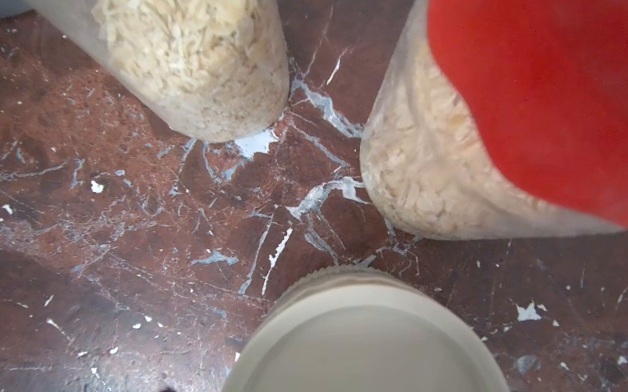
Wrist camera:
### Find the distance between the surface at (587, 370) and the surface at (126, 267). [mm] Roughly is fine.
230 millimetres.

### If you measured straight from the surface at (590, 313) to the surface at (431, 343) with a ruler, what would you get? [mm] Roughly is fine.
130 millimetres.

### Please tell me the depth of the surface at (126, 267) as seen from the camera. [mm] Roughly is fine.
159 millimetres.

### What's the distance to the surface at (590, 313) from the camera position? [mm] Roughly is fine.
147 millimetres.

### Distance from camera: which is greater, the surface at (243, 70) or the surface at (618, 44)?
The surface at (243, 70).

### How far from the camera would you say the surface at (431, 343) is? [mm] Roughly is fine.
78 millimetres.

### What distance is there between the surface at (243, 70) and the surface at (618, 44)? [mm] Roughly is fine.
102 millimetres.

### Determine whether the surface at (92, 100) is positioned at a distance of less than 94 millimetres from the camera. (Y/N)
N.

